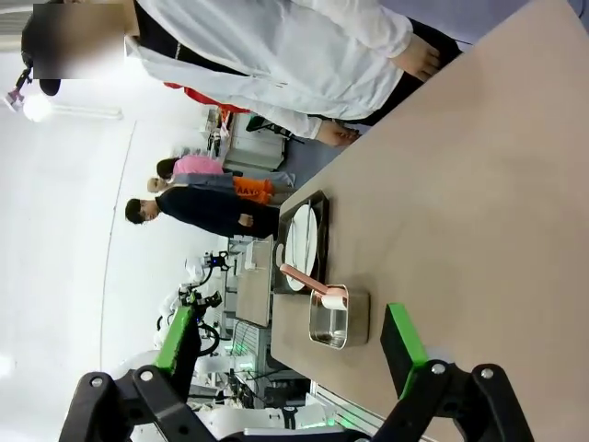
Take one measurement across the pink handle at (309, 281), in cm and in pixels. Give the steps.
Physical span ≈ 10.6 cm
Edges: (281, 266), (326, 291)
Apparent span = √((326 − 281)² + (291 − 266)²) = 51 px
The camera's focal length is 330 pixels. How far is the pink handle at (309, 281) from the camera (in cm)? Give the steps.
Depth = focal length × physical span / apparent span = 330 × 10.6 / 51 = 68.6 cm
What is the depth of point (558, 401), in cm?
23.7
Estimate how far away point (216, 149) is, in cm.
441.8
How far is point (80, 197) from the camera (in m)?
3.96
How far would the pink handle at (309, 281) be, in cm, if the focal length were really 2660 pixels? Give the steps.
Depth = focal length × physical span / apparent span = 2660 × 10.6 / 51 = 552.9 cm
